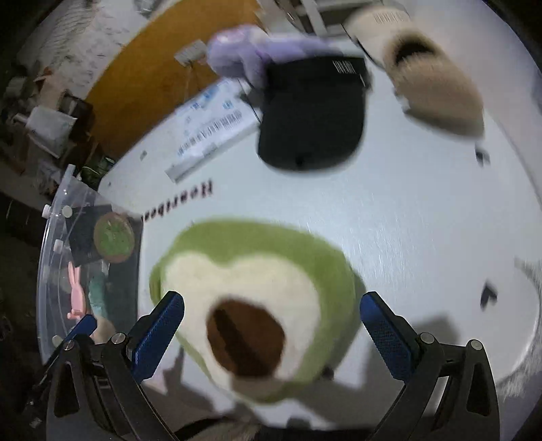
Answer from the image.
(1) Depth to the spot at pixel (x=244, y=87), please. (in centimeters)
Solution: The spot at pixel (x=244, y=87) has a depth from the camera of 34.3cm.
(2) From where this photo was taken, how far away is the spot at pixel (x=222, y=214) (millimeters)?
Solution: The spot at pixel (x=222, y=214) is at a depth of 273mm.
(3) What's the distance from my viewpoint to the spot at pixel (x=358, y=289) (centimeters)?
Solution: The z-distance from the camera to the spot at pixel (x=358, y=289) is 17.8cm.
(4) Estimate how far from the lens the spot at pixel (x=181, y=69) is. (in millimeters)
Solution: The depth of the spot at pixel (x=181, y=69) is 729mm.
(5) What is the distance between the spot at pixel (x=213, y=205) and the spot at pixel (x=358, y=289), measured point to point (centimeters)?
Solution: The 3D distance between the spot at pixel (x=213, y=205) and the spot at pixel (x=358, y=289) comes to 21.6cm.
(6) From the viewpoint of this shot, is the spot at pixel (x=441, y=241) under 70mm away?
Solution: No
